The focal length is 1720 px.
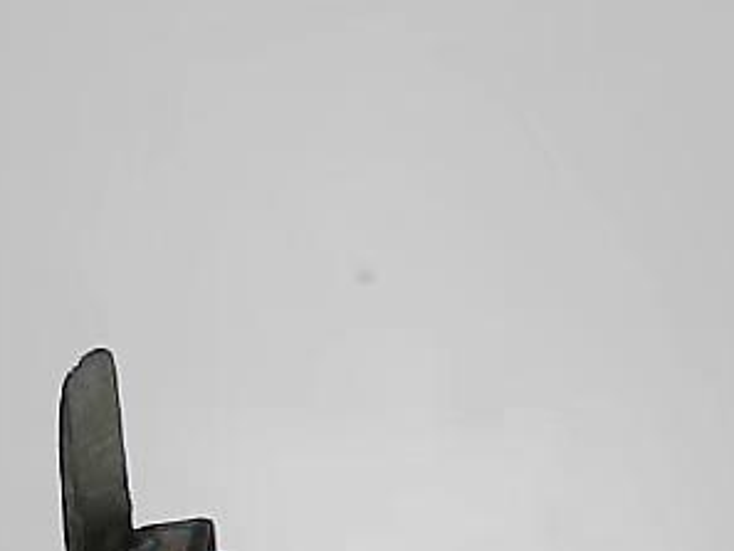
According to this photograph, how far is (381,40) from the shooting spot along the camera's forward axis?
12.90 inches

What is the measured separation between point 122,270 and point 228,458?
0.136ft

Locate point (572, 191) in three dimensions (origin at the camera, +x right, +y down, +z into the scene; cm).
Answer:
(3.8, -1.5, 31.2)

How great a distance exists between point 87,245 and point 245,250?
3.0 centimetres

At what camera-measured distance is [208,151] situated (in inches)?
12.58

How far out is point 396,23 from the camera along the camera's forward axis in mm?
329

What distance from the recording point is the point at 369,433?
0.296 metres

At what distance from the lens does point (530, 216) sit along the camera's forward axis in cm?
31.1

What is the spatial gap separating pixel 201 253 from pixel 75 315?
0.026m

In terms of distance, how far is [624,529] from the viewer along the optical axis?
286 mm

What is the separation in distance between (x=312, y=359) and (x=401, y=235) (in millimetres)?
28

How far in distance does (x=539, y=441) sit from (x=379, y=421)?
0.028 m

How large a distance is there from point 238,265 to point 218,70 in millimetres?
42

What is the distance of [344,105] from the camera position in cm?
32.2

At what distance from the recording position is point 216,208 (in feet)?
1.032

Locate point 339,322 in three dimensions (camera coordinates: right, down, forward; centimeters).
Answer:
(-0.5, 0.8, 30.4)

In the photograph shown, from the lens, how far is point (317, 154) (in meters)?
0.318

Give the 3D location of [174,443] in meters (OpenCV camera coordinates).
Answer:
(-0.034, 0.029, 0.296)
